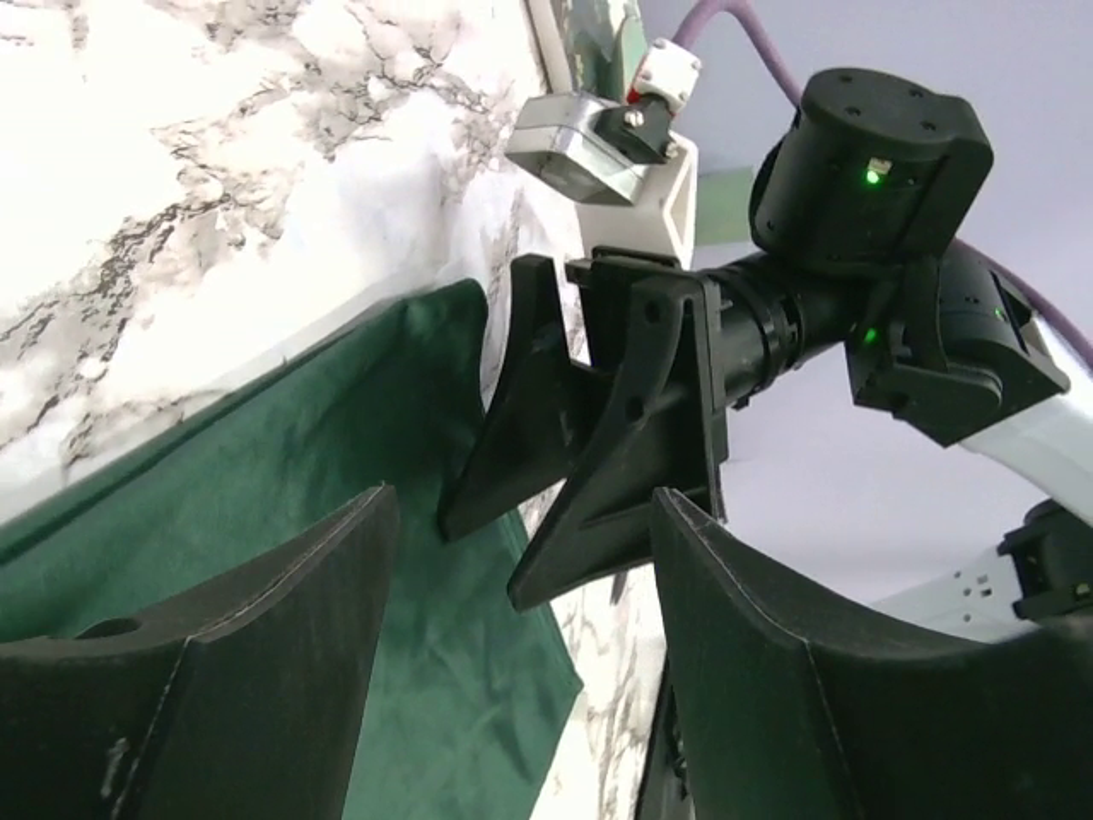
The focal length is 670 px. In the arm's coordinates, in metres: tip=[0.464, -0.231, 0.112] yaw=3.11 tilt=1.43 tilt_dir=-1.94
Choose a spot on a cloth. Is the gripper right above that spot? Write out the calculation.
Cloth: pixel (475, 687)
Where the gripper would land: (233, 529)
Offset right in the picture ≈ 0.143 m
Offset up in the picture ≈ -0.047 m
Picture right, in the arm's axes = (cos(yaw), sin(yaw)) = (cos(3.11), sin(3.11)) = (-1.000, 0.032)
Picture up, in the arm's axes = (-sin(yaw), cos(yaw)) = (-0.032, -1.000)
Move = offset right × picture right + offset up × picture up = 0.143 × (-1.000, 0.032) + (-0.047) × (-0.032, -1.000) = (-0.141, 0.052) m
Goal = tip + move = (0.464, -0.231) + (-0.141, 0.052) = (0.323, -0.179) m
Distance to move = √((-0.141)² + 0.052²) = 0.150 m
Lined up (within 0.02 m)? 0.150 ≥ 0.02, so no
